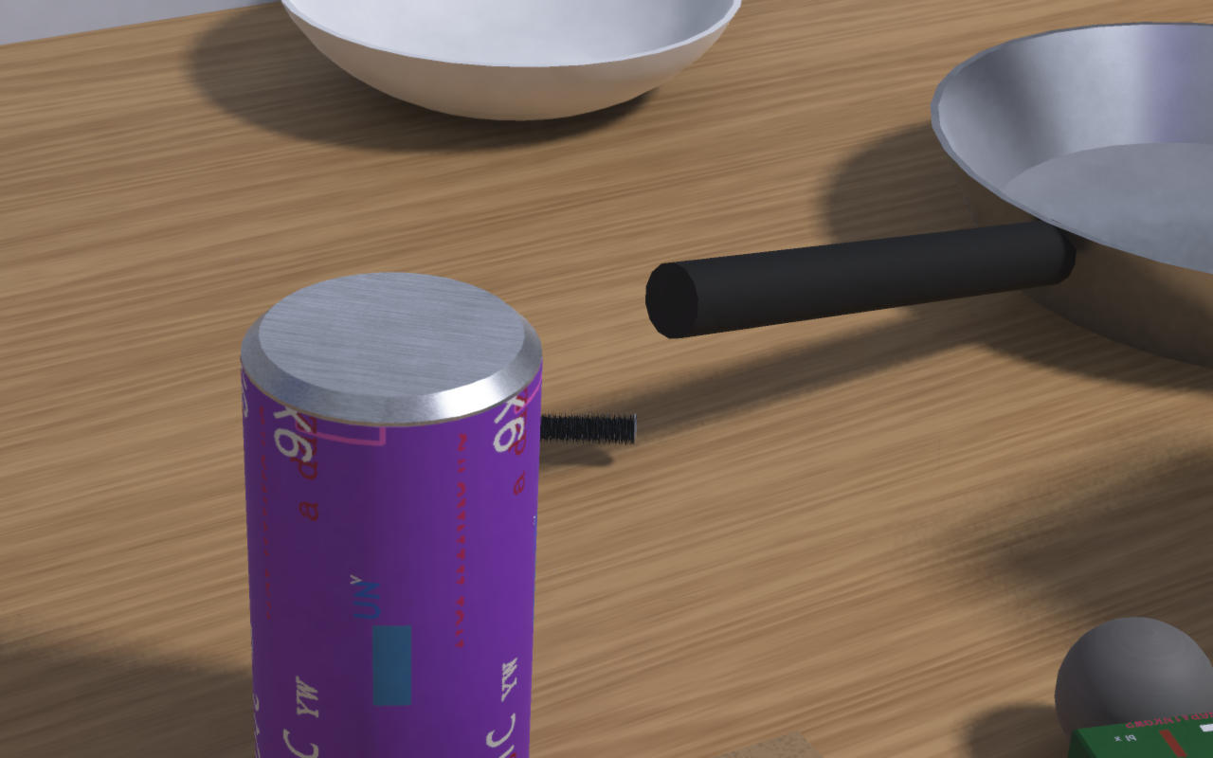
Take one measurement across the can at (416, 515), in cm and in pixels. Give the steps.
True span ≈ 6.4 cm
Endpoints: (246, 515), (536, 515)
Apparent span = 536 − 246 = 290 px
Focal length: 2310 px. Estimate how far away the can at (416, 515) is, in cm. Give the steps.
Distance from the camera = focal length × true span ÷ apparent span = 2310 × 6.4 ÷ 290 = 51.0 cm
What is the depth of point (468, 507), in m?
0.495
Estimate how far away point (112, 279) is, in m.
0.788
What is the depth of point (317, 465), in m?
0.487
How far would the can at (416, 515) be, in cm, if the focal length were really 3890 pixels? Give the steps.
Distance from the camera = focal length × true span ÷ apparent span = 3890 × 6.4 ÷ 290 = 85.8 cm
